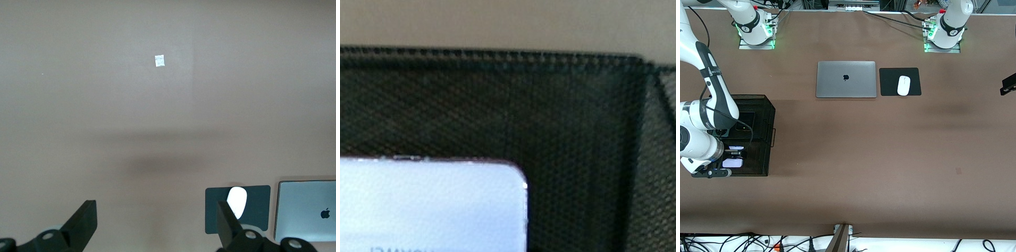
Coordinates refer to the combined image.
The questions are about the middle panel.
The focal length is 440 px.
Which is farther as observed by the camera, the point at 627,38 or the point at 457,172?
the point at 627,38

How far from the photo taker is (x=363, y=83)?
225 mm

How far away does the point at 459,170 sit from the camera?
14.2cm

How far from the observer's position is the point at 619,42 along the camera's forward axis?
0.830 ft

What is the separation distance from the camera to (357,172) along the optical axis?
139mm

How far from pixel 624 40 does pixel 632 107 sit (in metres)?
0.038

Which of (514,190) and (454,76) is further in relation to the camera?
(454,76)

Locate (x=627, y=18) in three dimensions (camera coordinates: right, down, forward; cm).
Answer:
(6.5, -5.9, 25.1)

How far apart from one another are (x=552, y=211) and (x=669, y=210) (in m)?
0.062

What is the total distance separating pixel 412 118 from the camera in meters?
0.235

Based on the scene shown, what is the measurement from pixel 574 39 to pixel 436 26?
7.6 centimetres

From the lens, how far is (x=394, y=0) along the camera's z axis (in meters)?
0.223

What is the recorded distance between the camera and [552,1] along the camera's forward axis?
24.0cm

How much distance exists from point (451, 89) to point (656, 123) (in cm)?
11.3

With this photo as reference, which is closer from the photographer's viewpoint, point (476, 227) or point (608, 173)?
point (476, 227)

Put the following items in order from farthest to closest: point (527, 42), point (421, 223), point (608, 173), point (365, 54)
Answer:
point (608, 173)
point (527, 42)
point (365, 54)
point (421, 223)

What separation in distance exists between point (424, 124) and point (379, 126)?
0.081 ft

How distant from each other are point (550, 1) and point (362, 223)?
0.159m

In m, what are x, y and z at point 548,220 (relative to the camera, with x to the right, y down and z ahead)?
(0.022, 0.055, 0.266)

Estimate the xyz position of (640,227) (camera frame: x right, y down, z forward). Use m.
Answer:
(0.074, 0.058, 0.268)

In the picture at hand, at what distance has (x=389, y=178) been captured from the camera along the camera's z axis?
0.139 metres

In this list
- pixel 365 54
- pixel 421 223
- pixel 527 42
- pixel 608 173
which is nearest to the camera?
pixel 421 223

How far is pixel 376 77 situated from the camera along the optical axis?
0.742 ft
